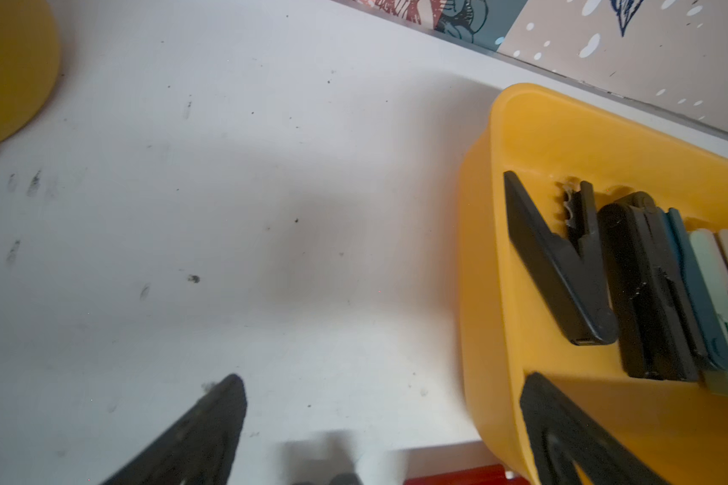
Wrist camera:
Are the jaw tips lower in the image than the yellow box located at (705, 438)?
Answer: no
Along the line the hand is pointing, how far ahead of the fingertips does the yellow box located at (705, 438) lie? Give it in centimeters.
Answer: approx. 7.6 cm
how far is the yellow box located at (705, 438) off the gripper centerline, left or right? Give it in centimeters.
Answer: 27.4 cm right
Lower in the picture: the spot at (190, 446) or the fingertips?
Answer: the spot at (190, 446)
